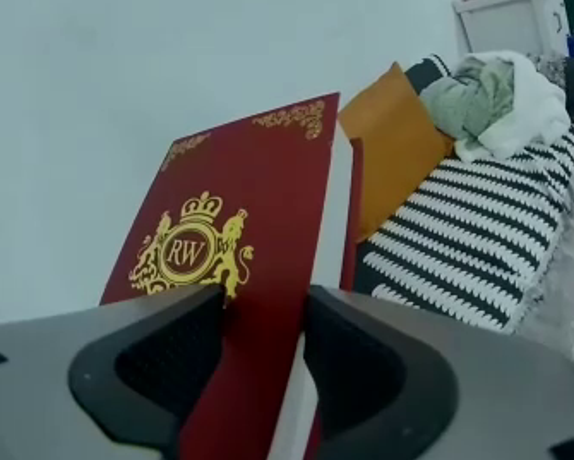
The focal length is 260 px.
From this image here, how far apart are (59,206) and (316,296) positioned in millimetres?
834

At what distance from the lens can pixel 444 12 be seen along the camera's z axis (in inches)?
35.49

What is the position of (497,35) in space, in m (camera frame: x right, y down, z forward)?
(1.119, -0.902, 0.875)

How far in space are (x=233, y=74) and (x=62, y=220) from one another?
681mm

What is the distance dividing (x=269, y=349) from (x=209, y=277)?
4.4 centimetres

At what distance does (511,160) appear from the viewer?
65.9 centimetres

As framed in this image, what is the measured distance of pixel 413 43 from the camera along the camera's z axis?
0.89 meters

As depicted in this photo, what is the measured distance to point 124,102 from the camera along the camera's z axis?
57.4 centimetres

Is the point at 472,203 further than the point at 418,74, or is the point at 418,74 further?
the point at 418,74

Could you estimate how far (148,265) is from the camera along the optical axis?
0.485 feet

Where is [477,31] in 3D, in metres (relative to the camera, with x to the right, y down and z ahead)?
(1.057, -0.973, 0.946)

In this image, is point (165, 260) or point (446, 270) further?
point (446, 270)

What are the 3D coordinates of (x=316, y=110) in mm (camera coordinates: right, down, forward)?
(17, -67, 136)

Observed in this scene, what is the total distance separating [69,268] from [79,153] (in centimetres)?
36.6

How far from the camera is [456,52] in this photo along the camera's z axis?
102.1 cm

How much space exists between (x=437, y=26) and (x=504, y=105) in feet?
2.14

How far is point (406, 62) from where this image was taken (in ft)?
2.97

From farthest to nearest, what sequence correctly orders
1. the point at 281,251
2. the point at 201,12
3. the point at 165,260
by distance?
the point at 201,12, the point at 165,260, the point at 281,251

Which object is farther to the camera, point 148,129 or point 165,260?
point 148,129

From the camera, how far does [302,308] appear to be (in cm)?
11.3

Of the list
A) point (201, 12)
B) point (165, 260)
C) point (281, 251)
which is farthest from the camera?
point (201, 12)

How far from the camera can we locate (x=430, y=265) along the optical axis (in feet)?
2.06

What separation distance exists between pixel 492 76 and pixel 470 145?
0.25 meters
